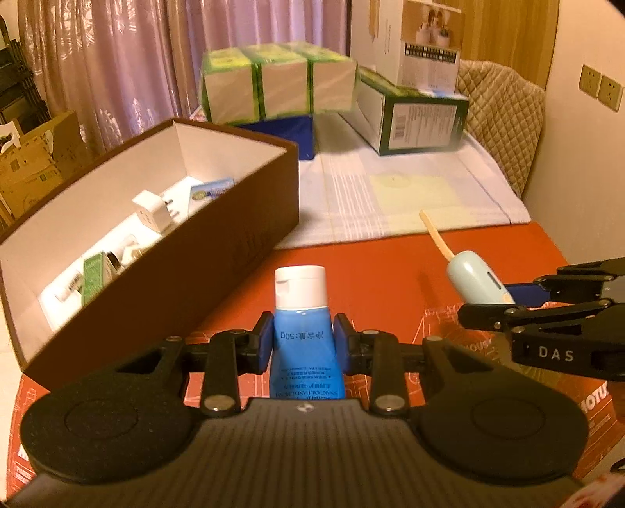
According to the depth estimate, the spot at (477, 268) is 188 mm from the camera.
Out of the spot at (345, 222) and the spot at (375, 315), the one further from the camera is the spot at (345, 222).
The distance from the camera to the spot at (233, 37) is 1124 mm.
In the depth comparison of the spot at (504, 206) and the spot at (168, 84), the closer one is the spot at (504, 206).
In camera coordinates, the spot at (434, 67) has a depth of 432 mm.
